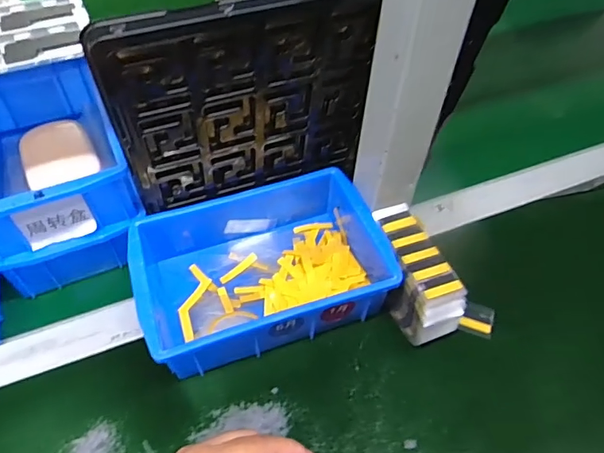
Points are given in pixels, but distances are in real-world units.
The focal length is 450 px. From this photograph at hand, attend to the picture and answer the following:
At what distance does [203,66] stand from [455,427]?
315 mm

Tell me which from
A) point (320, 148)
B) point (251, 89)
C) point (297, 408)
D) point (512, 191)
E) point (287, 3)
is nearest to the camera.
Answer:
point (287, 3)

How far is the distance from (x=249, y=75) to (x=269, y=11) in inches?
1.71

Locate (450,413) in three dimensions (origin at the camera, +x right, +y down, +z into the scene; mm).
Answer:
(113, 143, 349)

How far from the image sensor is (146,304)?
32.9 cm

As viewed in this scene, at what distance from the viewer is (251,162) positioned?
38.4 centimetres

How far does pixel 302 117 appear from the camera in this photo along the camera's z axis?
0.361 meters

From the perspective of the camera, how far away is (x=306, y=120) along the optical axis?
36.4 centimetres

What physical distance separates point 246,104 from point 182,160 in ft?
0.225

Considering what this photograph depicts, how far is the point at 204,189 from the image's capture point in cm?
38.7

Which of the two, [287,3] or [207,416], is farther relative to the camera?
[207,416]

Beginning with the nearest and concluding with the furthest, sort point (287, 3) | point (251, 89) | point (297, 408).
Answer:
point (287, 3)
point (251, 89)
point (297, 408)

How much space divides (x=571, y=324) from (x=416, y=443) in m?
0.366

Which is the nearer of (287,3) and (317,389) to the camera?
(287,3)

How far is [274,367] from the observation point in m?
0.365

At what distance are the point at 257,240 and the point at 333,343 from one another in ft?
0.408

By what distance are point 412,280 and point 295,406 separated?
5.21 inches

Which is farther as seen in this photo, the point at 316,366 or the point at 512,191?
the point at 512,191

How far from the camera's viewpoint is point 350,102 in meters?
0.376

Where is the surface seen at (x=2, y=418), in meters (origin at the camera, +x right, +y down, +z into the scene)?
(-0.226, 0.145, 0.331)

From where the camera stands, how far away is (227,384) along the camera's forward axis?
35.6cm

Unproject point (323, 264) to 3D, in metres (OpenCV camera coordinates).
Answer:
(0.019, 0.034, 0.404)

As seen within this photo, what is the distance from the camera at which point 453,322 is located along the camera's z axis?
0.366 meters
